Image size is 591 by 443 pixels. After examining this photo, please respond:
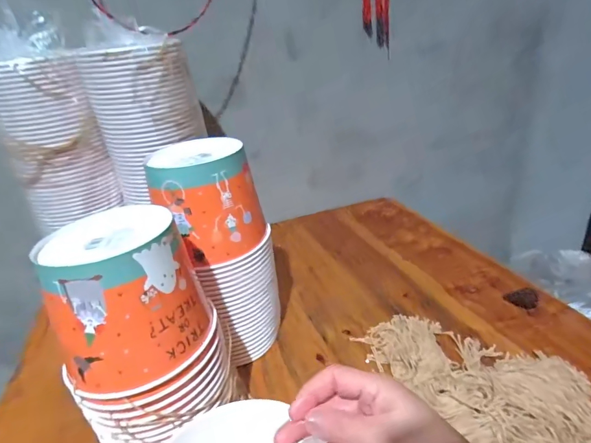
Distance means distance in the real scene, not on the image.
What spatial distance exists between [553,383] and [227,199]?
1.467ft

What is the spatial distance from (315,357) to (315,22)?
2.296 feet

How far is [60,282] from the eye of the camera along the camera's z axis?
32.7 centimetres

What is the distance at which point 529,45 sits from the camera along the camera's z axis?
1.001 m

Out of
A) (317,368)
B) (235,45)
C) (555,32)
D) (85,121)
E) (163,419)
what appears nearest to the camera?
(163,419)

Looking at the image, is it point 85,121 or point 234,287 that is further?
point 85,121

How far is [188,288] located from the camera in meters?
0.397

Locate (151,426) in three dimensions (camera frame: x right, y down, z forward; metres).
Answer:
(-0.145, 0.207, 0.383)

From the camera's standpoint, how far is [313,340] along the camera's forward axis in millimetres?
595

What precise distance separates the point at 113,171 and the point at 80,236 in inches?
13.59

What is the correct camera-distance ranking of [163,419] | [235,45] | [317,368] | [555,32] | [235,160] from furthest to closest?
1. [555,32]
2. [235,45]
3. [317,368]
4. [235,160]
5. [163,419]

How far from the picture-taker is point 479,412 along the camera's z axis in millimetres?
412

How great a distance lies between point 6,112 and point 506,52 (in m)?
1.170

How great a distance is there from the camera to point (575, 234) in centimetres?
113.5

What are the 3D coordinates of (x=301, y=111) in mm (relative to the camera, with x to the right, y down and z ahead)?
(15, -271, 939)

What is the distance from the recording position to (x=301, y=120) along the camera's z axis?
0.951 metres

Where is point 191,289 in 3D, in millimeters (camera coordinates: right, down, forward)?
(-110, 72, 404)

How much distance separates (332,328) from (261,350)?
4.71 inches

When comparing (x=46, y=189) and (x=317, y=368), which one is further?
(x=46, y=189)

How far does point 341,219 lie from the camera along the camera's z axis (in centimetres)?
95.9

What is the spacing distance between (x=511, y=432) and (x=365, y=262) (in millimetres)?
419

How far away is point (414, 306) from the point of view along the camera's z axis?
652mm

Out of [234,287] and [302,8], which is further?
[302,8]
